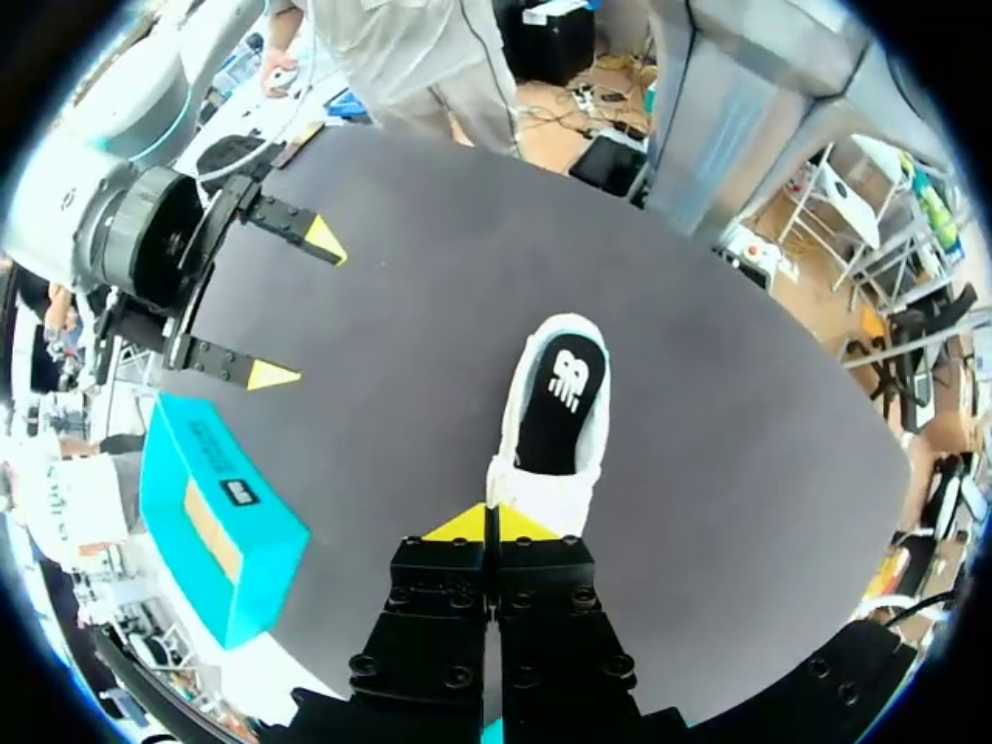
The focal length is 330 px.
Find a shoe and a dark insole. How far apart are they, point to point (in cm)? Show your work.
Shoe: pixel (555, 414), depth ≈ 30.3 cm
Dark insole: pixel (569, 375), depth ≈ 27.7 cm
Difference across the image ≈ 3.7 cm
Depth difference = 30.3 - 27.7 = 2.6 cm
Distance = √(difference across the image² + depth difference²) = √(3.7² + 2.6²) = 4.5 cm
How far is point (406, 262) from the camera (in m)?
0.432
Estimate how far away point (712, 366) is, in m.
0.339
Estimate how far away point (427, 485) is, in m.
0.380
